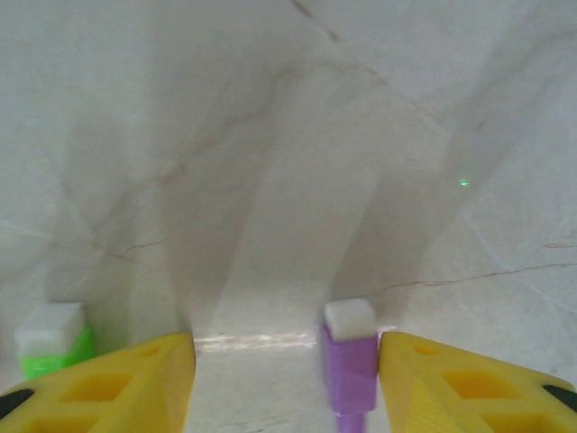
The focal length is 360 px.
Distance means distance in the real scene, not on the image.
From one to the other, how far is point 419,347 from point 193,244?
0.189 ft

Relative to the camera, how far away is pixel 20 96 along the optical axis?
0.229ft

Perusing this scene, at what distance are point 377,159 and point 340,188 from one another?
0.011 metres

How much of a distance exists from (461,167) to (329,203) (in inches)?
1.36

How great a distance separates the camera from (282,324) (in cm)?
9.5

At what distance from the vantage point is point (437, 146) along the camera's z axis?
86 millimetres

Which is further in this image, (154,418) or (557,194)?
(557,194)

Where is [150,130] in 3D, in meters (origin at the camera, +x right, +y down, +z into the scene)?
(-0.028, -0.019, 0.075)

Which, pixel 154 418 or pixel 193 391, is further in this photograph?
pixel 193 391

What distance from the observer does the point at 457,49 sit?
0.079 meters

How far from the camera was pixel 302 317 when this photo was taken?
9.5cm

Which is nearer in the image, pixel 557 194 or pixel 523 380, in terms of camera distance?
pixel 523 380

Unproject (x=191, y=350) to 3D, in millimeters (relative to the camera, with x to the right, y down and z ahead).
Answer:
(-23, 34, 90)

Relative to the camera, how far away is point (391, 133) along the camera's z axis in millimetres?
83

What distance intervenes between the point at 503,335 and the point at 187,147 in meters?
0.107

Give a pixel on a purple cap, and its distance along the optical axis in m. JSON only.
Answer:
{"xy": [349, 365], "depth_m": 0.090}

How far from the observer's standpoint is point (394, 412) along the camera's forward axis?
82 mm

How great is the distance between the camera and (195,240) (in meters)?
0.084

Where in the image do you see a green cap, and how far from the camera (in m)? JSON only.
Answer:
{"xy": [52, 347], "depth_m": 0.078}
